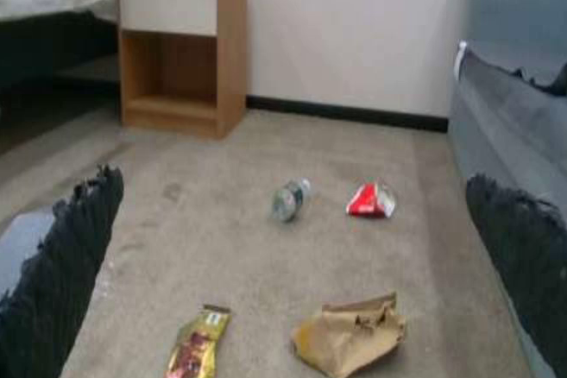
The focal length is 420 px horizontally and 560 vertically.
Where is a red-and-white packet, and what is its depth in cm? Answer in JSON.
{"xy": [373, 199], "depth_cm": 110.0}
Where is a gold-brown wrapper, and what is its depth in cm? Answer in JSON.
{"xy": [194, 365], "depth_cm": 62.9}
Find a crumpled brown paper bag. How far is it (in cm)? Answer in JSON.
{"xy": [350, 335], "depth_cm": 65.7}
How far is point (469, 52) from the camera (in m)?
1.200
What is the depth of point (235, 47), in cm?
160.2
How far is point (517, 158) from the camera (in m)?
0.730
